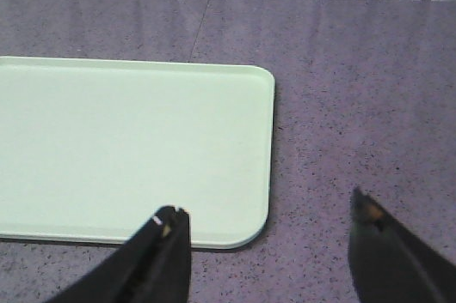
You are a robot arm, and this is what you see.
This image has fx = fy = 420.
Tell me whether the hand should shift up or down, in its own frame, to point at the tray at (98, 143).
down
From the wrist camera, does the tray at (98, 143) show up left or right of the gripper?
left
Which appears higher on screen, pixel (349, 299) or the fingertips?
the fingertips
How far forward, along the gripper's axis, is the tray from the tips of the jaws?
29.4 cm
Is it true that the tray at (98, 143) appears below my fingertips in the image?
no
